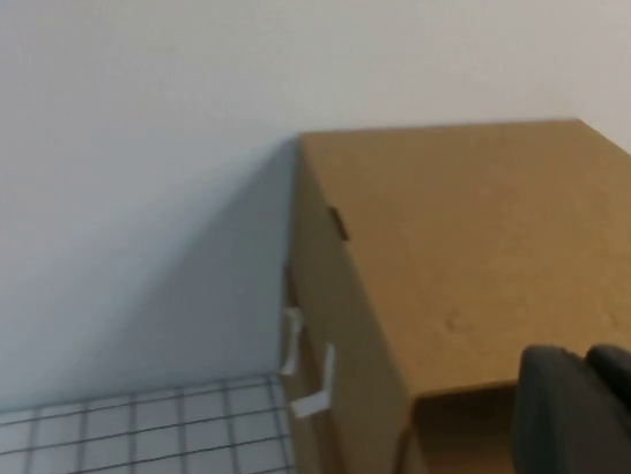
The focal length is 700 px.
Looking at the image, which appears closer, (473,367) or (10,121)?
(473,367)

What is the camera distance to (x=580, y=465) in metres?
0.079

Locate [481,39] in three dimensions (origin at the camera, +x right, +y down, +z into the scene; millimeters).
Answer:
(140, -167, 599)

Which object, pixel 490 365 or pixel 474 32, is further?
pixel 474 32

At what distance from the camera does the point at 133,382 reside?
727mm

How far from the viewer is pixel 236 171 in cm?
61.8

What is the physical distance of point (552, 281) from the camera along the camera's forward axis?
45.0 cm

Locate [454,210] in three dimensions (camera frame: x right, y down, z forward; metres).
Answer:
(0.103, -0.019, 0.522)

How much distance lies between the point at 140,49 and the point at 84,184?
127 mm

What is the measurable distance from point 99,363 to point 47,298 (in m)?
0.094

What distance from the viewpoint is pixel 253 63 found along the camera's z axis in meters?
0.568

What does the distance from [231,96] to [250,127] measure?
3.2 centimetres

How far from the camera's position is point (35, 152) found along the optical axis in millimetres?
571

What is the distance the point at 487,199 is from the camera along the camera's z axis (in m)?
0.539

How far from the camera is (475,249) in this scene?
0.478m

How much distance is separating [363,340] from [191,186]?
0.839ft

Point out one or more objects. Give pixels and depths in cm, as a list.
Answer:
- wall (118,135): 57.8 cm
